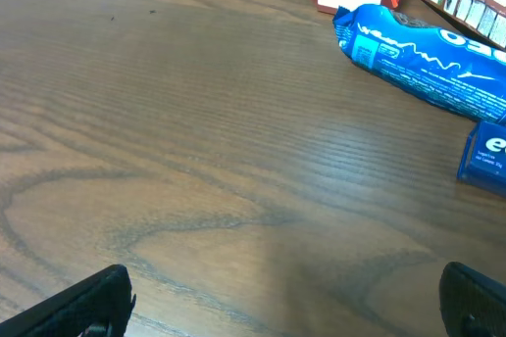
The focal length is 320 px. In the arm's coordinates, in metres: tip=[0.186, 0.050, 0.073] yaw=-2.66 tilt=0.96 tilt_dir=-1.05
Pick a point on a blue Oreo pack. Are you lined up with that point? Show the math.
Blue Oreo pack: at (484, 84)
Going straight down, the gripper lands at: (289, 318)
Error right in the picture ≈ 0.124 m
Error up in the picture ≈ 0.128 m
Picture right, in the arm's axes = (cos(yaw), sin(yaw)) = (cos(-2.66), sin(-2.66)) = (-0.886, -0.463)
Picture up, in the arm's axes = (-sin(yaw), cos(yaw)) = (0.463, -0.886)
Move = error right · picture right + error up · picture up = 0.124 · (-0.886, -0.463) + 0.128 · (0.463, -0.886) = (-0.051, -0.171) m
New position = tip + move = (0.186, 0.050) + (-0.051, -0.171) = (0.135, -0.121) m
Length of the move = √((-0.051)² + (-0.171)²) = 0.178 m
Lined up (within 0.02 m)? 0.178 ≥ 0.02, so no
